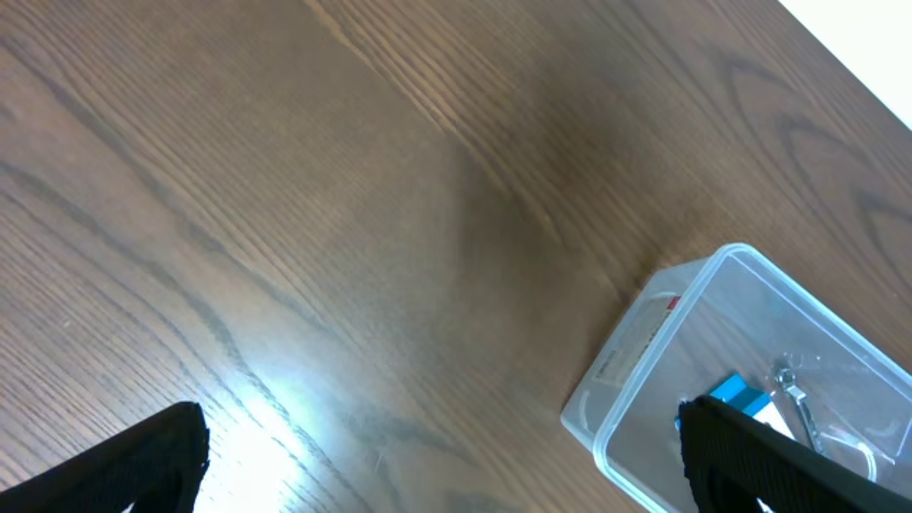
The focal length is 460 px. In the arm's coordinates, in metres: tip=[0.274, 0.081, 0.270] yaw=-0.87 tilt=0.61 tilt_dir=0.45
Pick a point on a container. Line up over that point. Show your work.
Container: pixel (723, 319)
Where the gripper would land: (396, 344)
Gap right in the image ≈ 0.292 m
Gap up in the image ≈ 0.022 m
Image right, in the arm's axes = (cos(yaw), sin(yaw)) = (cos(-0.87), sin(-0.87)) = (0.645, -0.764)
Image up, in the arm's axes = (-sin(yaw), cos(yaw)) = (0.764, 0.645)
Move = gap right × image right + gap up × image up = 0.292 × (0.645, -0.764) + 0.022 × (0.764, 0.645) = (0.205, -0.209) m
Goal = tip + move = (0.274, 0.081) + (0.205, -0.209) = (0.479, -0.128) m
Distance to move = √(0.205² + (-0.209)²) = 0.293 m
Lined up already (within 0.02 m)? 0.293 ≥ 0.02, so no
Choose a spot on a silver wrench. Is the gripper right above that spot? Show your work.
Silver wrench: pixel (784, 375)
Where the gripper would land: (396, 344)
Gap right in the image ≈ 0.352 m
Gap up in the image ≈ -0.028 m
Image right, in the arm's axes = (cos(yaw), sin(yaw)) = (cos(-0.87), sin(-0.87)) = (0.645, -0.764)
Image up, in the arm's axes = (-sin(yaw), cos(yaw)) = (0.764, 0.645)
Move = gap right × image right + gap up × image up = 0.352 × (0.645, -0.764) + (-0.028) × (0.764, 0.645) = (0.206, -0.287) m
Goal = tip + move = (0.274, 0.081) + (0.206, -0.287) = (0.480, -0.206) m
Distance to move = √(0.206² + (-0.287)²) = 0.353 m
Lined up (within 0.02 m)? 0.353 ≥ 0.02, so no
